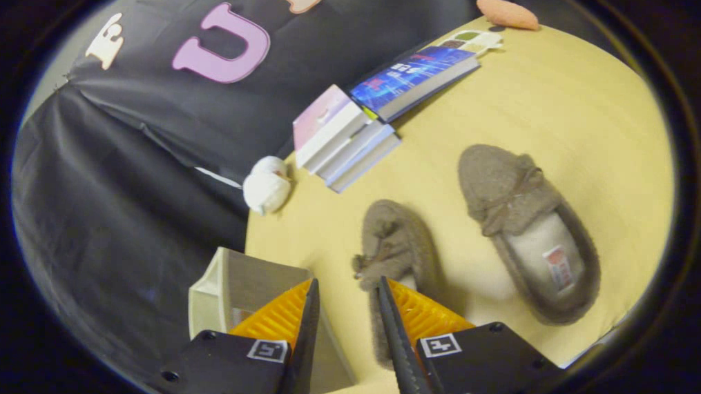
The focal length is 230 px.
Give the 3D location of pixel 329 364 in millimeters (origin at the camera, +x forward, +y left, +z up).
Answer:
(211, 26, -246)

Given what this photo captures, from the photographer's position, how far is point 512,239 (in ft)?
0.549

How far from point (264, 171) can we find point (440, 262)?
45.1 centimetres

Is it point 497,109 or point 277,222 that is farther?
point 277,222

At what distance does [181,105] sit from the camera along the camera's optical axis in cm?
58.7

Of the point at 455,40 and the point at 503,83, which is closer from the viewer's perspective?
the point at 503,83

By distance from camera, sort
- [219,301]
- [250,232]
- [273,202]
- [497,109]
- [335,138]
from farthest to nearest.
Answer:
1. [250,232]
2. [273,202]
3. [335,138]
4. [497,109]
5. [219,301]

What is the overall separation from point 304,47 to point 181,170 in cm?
66.7

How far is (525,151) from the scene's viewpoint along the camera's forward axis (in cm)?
20.4

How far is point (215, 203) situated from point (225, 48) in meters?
0.637

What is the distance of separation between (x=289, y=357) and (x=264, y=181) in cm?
49.3

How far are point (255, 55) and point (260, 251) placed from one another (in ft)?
2.190

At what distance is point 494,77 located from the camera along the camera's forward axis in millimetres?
279

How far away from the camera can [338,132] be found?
13.73 inches

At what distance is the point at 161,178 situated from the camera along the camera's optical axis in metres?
0.598

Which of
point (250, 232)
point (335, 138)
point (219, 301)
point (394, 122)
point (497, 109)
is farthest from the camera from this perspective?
point (250, 232)

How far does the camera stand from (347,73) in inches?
25.38

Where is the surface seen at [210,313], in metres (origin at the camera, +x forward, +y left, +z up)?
(0.291, 0.244, -0.235)

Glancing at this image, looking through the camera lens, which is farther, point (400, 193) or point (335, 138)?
point (335, 138)

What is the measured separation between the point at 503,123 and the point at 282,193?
0.480m

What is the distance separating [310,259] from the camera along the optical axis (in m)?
0.378

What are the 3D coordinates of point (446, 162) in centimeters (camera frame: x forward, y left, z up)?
(28.3, -12.9, 5.3)

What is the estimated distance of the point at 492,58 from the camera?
299 mm
